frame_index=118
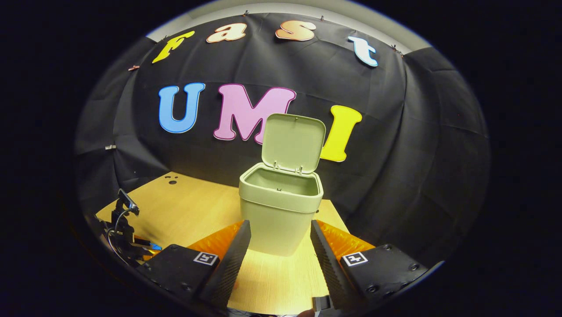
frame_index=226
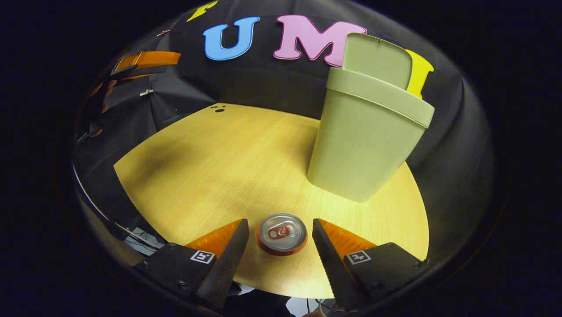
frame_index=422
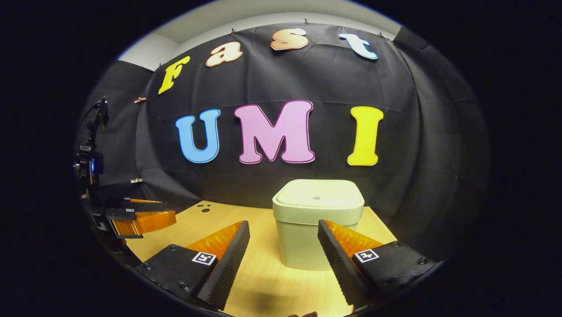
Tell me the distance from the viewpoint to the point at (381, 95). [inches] 17.7 inches
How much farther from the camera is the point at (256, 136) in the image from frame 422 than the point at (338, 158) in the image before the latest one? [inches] 13.3 inches
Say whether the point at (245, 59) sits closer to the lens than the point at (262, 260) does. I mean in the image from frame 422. No
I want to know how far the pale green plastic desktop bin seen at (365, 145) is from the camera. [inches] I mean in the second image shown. 8.9 inches
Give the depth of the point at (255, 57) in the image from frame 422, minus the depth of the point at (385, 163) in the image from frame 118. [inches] -4.5 inches
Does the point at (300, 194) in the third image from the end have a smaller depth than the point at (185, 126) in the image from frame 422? Yes
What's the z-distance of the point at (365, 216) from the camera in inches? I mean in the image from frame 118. 27.5 inches
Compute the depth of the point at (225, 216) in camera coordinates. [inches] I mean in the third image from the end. 21.3 inches
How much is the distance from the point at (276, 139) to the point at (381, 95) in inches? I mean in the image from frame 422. 22.1 inches
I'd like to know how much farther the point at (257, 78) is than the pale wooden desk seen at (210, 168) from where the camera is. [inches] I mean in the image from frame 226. 7.7 inches
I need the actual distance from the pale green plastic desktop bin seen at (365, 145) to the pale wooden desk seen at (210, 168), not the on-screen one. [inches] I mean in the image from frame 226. 14.8 inches
